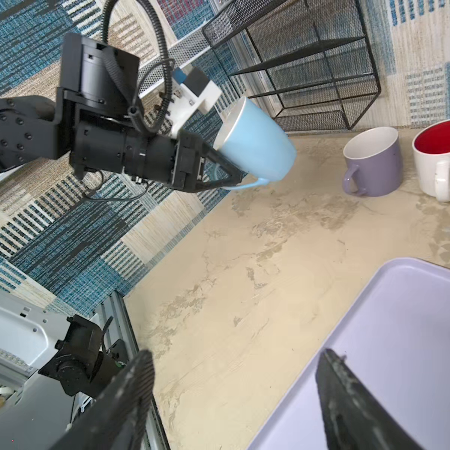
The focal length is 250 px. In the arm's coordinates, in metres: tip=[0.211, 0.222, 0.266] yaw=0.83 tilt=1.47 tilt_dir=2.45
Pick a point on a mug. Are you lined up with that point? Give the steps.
Mug: at (255, 142)
Where the gripper would land if lowered vertically: below the picture
Error right in the picture ≈ 0.024 m
Error up in the picture ≈ 0.288 m
Picture right, in the arm's axes = (cos(yaw), sin(yaw)) = (cos(0.83), sin(0.83)) = (0.675, 0.738)
Picture up, in the arm's axes = (-sin(yaw), cos(yaw)) = (-0.738, 0.675)
Move = error right × picture right + error up × picture up = 0.024 × (0.675, 0.738) + 0.288 × (-0.738, 0.675) = (-0.196, 0.212) m
Target = tip + move = (0.211, 0.222) + (-0.196, 0.212) = (0.015, 0.434) m
Length of the move = √((-0.196)² + 0.212²) = 0.289 m
Lined up (within 0.02 m)? 0.289 ≥ 0.02, so no
